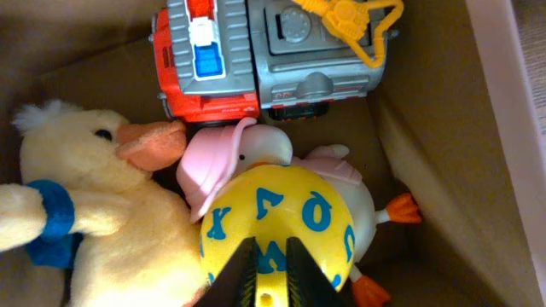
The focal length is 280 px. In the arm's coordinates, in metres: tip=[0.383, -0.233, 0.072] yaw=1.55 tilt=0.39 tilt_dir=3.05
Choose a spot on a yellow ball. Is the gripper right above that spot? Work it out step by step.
Yellow ball: pixel (277, 204)
Spot straight below the gripper: (271, 251)
Offset right in the picture ≈ 0.003 m
Offset up in the picture ≈ 0.016 m
Picture right, in the arm's axes = (cos(yaw), sin(yaw)) = (cos(1.55), sin(1.55)) = (0.021, 1.000)
Picture up, in the arm's axes = (-sin(yaw), cos(yaw)) = (-1.000, 0.021)
Move = offset right × picture right + offset up × picture up = 0.003 × (0.021, 1.000) + 0.016 × (-1.000, 0.021) = (-0.016, 0.003) m
Goal = tip + move = (0.383, -0.233) + (-0.016, 0.003) = (0.367, -0.230) m
Length of the move = √((-0.016)² + 0.003²) = 0.016 m
Lined up (within 0.02 m)? 0.016 < 0.02, so yes
